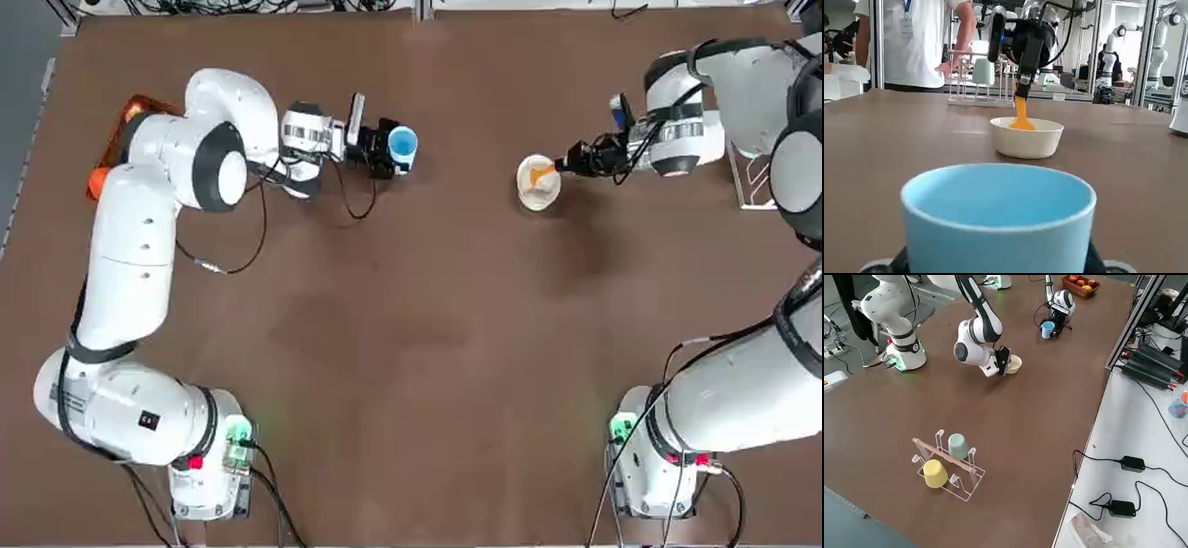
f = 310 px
**Question:** How far from the camera would you say the cup @ (998, 243) is?
[A] 0.084 m
[B] 0.126 m
**Answer:** A

